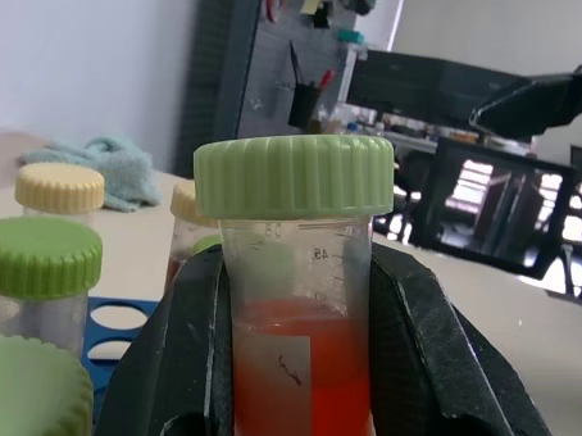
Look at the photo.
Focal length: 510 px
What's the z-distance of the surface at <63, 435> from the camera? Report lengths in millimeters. Somewhere near 77 mm.
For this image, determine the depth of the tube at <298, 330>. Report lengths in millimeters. 80 mm, roughly.
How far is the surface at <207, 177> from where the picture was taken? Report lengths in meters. Maybe 0.081 m.
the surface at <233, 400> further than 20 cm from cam No.
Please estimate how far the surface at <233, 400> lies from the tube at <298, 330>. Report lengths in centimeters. Straight line: 1.7 cm.
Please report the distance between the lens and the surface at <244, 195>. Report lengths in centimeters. That's 7.7 cm.
